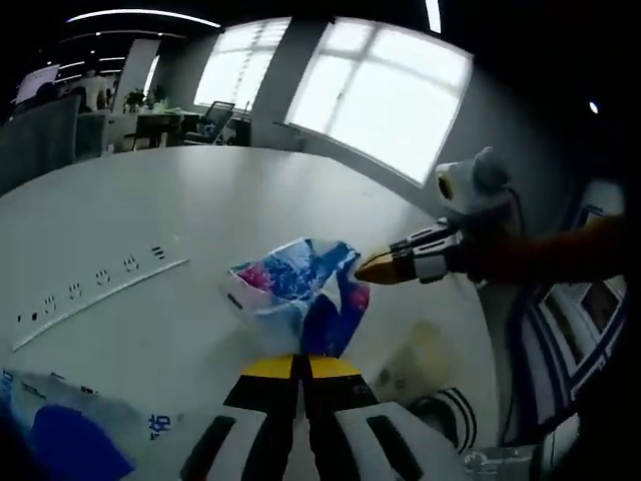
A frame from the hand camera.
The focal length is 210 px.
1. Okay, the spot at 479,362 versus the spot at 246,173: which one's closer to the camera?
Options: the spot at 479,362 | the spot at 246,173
the spot at 479,362
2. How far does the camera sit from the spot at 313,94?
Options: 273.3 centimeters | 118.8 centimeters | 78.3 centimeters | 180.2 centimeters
180.2 centimeters
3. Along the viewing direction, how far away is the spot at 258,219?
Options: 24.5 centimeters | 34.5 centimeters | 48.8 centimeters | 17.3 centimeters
34.5 centimeters
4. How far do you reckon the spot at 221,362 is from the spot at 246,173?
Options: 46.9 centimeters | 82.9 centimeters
46.9 centimeters
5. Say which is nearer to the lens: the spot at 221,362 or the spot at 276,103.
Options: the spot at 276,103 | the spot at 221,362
the spot at 221,362
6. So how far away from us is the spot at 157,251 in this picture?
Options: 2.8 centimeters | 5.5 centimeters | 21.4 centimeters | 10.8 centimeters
21.4 centimeters
